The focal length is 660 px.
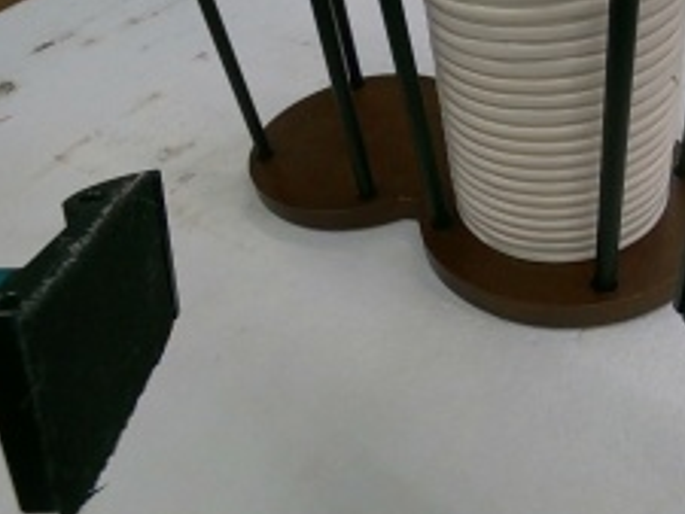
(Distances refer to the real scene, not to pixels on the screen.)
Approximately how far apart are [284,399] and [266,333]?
3.2 centimetres

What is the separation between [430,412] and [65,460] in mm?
139

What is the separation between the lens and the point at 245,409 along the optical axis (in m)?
0.220

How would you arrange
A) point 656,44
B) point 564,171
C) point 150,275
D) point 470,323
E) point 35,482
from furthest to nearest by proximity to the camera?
point 470,323
point 564,171
point 656,44
point 150,275
point 35,482

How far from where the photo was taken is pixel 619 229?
0.621 feet

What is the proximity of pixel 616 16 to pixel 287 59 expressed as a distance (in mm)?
286

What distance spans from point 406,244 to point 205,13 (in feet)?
0.392

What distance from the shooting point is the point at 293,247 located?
0.899 ft

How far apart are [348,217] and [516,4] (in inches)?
4.88

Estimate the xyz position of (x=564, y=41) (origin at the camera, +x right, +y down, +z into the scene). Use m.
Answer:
(0.056, -0.054, 0.162)

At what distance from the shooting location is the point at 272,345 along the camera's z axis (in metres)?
0.238

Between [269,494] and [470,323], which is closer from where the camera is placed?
[269,494]

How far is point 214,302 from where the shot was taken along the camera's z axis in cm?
26.1

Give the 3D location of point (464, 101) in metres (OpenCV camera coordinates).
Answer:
(0.036, -0.046, 0.193)

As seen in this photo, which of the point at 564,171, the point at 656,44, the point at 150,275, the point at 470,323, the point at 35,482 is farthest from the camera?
the point at 470,323

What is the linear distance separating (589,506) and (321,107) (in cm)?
22.4

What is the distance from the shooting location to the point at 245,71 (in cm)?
40.8

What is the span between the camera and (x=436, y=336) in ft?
0.729

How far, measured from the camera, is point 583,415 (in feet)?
0.615

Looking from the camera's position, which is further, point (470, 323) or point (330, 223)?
point (330, 223)

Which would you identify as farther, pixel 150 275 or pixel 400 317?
pixel 400 317

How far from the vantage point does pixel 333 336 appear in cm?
23.4

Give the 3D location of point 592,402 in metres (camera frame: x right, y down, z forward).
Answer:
(0.073, 0.043, 0.190)
